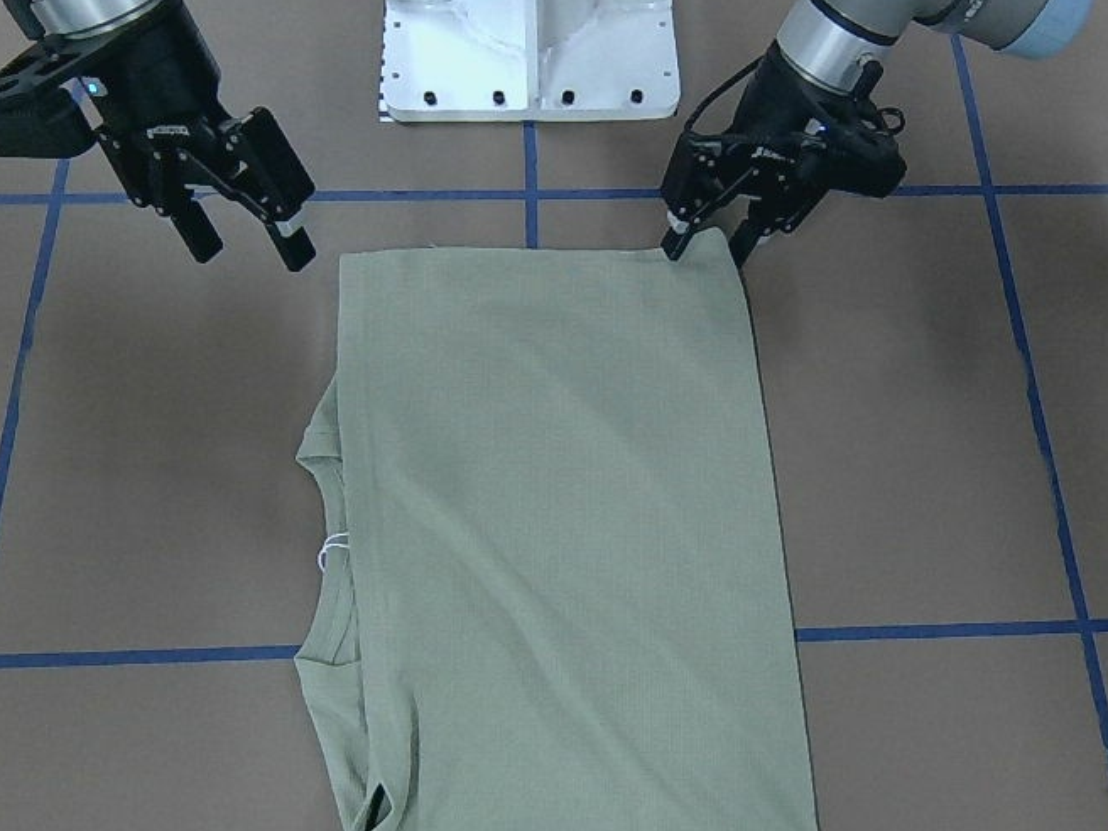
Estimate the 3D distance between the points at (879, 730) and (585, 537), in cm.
24.9
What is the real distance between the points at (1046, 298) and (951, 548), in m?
0.251
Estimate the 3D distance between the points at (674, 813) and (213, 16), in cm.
82.5
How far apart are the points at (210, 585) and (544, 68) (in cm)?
51.7
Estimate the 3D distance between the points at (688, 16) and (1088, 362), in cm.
47.9
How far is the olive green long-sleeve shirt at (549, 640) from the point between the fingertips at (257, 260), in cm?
32.3
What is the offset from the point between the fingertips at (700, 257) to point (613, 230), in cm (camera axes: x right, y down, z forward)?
-7.1, -2.9, 3.2
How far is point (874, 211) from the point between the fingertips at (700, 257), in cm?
17.2
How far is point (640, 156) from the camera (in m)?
1.019
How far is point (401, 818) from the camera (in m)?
0.767
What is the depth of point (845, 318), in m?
0.964
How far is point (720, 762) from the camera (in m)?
0.781
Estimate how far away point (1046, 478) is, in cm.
90.5
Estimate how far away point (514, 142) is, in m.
1.021
